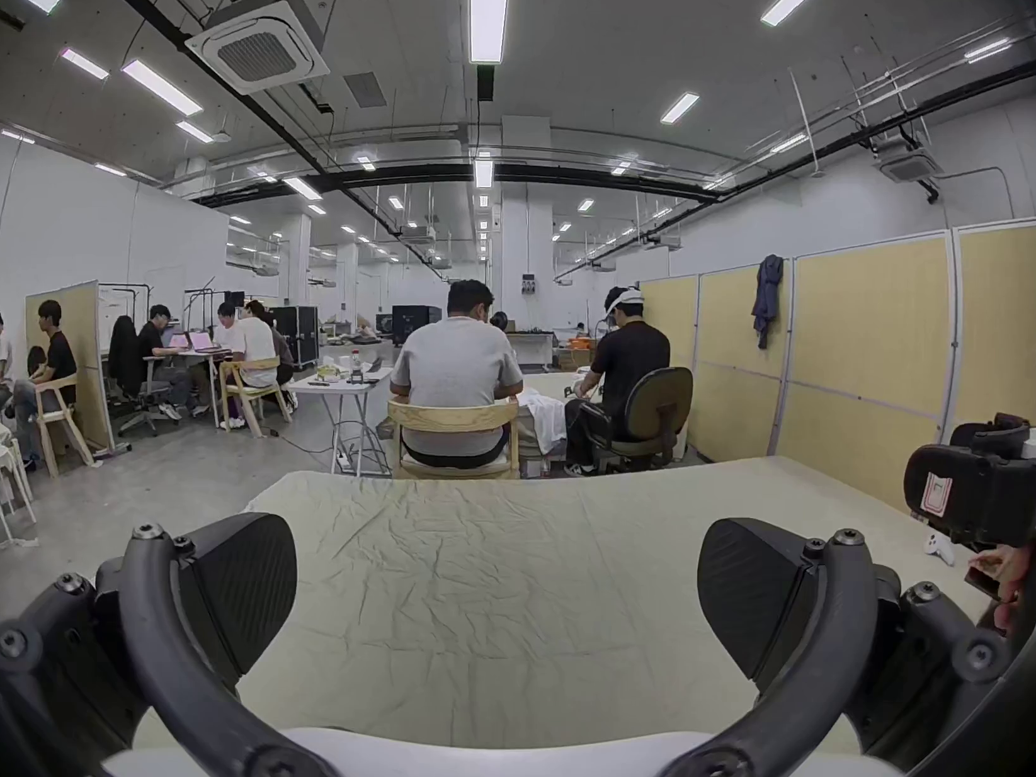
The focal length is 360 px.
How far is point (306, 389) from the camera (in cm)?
159.3
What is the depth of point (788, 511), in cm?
77.0
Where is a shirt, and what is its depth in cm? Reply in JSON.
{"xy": [632, 351], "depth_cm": 174.9}
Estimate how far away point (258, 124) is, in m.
5.071
